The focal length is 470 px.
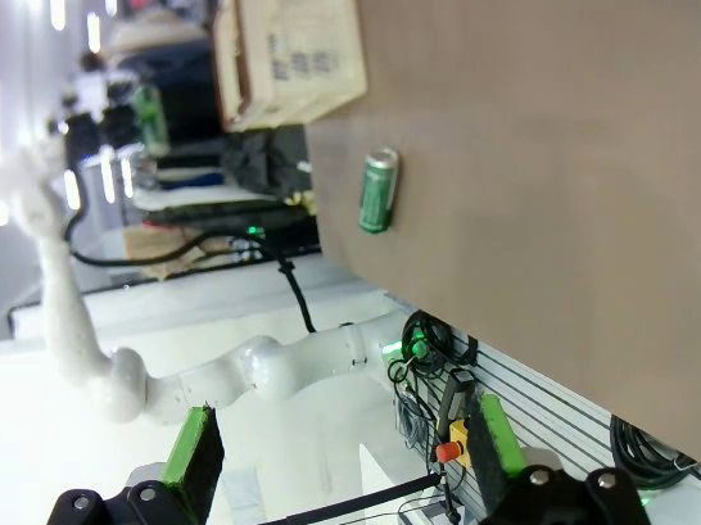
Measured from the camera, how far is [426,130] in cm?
59.5

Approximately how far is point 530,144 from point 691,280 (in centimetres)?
20.2

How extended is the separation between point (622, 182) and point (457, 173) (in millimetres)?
245

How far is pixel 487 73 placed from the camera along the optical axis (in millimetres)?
453

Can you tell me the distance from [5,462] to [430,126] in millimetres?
2267

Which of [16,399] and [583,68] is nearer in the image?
[583,68]

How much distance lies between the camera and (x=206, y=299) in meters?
1.80

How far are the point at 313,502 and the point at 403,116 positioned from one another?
1895 millimetres

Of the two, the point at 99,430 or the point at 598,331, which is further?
the point at 99,430

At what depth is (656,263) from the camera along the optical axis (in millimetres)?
303

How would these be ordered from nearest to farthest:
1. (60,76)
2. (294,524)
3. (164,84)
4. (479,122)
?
1. (479,122)
2. (294,524)
3. (164,84)
4. (60,76)

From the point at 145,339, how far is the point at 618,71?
1.74 metres

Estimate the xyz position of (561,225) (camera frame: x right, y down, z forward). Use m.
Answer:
(0.193, -0.034, 0.398)

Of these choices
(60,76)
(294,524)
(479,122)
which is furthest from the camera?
(60,76)

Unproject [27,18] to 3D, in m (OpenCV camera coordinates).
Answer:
(-1.995, -1.536, 2.143)

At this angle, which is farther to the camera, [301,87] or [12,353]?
[12,353]

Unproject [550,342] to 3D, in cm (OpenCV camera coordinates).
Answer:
(20.0, 7.9, 43.6)

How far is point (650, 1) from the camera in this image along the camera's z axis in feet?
0.83

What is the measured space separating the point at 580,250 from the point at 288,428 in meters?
1.73

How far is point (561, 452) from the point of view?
0.60m

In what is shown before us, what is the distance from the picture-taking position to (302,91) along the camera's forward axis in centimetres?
68.2

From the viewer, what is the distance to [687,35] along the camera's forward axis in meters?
0.23

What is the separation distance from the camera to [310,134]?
1101 millimetres
